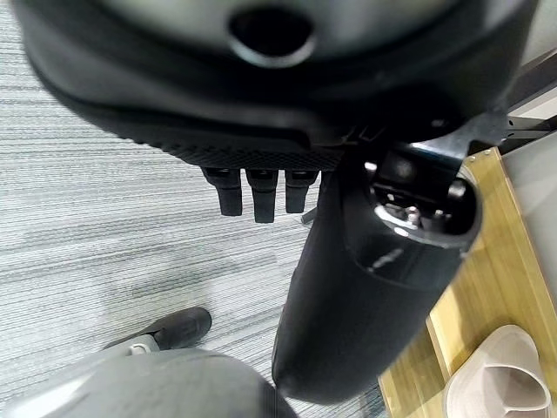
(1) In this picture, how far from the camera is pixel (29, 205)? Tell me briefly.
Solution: The depth of pixel (29, 205) is 462 mm.
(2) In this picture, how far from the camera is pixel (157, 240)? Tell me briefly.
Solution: The depth of pixel (157, 240) is 528 mm.
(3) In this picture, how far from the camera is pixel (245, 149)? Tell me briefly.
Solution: The depth of pixel (245, 149) is 70 mm.
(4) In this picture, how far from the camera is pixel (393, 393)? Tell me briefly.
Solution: The depth of pixel (393, 393) is 592 mm.
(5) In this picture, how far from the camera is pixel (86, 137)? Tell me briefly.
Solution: The depth of pixel (86, 137) is 510 mm.
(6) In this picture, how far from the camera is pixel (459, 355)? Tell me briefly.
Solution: The depth of pixel (459, 355) is 415 mm.
